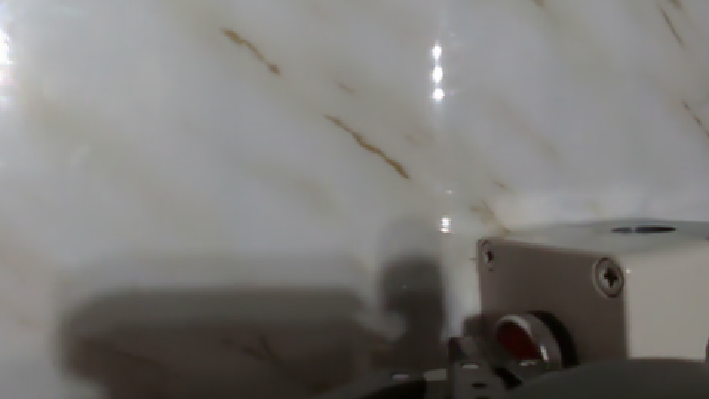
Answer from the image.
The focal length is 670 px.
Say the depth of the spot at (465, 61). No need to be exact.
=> Looks like 25 centimetres.
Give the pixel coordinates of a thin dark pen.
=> I can't see the thin dark pen here.
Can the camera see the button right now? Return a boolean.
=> True
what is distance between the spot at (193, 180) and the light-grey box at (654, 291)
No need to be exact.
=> Close to 14 centimetres.
